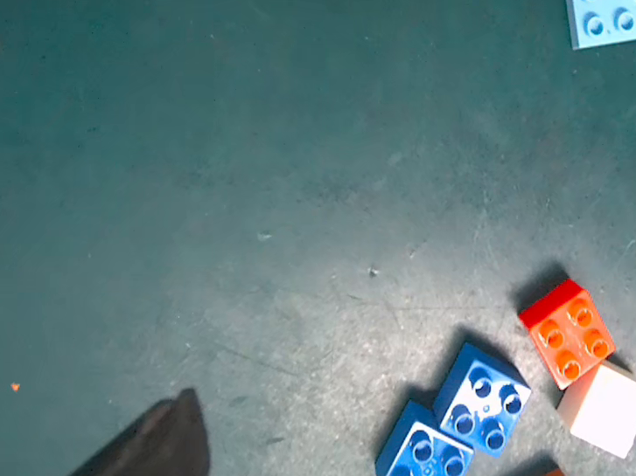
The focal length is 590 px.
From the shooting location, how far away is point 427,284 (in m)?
0.274

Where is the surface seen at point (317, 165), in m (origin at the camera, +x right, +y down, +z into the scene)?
(0.001, -0.030, 0.266)

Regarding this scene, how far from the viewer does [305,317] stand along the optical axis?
0.915 ft

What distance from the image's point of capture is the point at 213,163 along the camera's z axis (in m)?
0.267

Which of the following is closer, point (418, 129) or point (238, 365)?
point (418, 129)

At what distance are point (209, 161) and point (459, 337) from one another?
133 millimetres

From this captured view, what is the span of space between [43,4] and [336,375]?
186 mm

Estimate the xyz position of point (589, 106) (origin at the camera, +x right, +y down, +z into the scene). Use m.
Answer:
(0.127, -0.057, 0.254)

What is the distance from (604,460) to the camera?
28.9 centimetres

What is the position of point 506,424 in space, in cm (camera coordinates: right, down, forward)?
(8.5, 7.8, 26.9)

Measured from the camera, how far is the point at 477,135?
260 millimetres

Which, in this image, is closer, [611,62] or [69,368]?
[611,62]

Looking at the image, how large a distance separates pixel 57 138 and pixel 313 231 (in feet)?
0.346

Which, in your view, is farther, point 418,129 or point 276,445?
point 276,445

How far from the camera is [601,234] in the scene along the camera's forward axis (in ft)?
0.872

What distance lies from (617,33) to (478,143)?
8.2cm

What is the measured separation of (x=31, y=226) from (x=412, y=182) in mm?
151

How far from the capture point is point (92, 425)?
11.44 inches

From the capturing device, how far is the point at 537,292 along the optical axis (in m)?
0.273

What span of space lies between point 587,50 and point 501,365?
144 mm

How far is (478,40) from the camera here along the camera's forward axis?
25.1 centimetres
